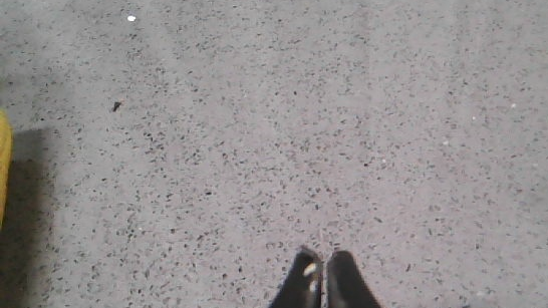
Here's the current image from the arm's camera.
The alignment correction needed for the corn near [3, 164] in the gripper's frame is 159 millimetres left and 22 millimetres down.
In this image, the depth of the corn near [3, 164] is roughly 247 millimetres.
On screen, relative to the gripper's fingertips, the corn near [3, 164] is higher.
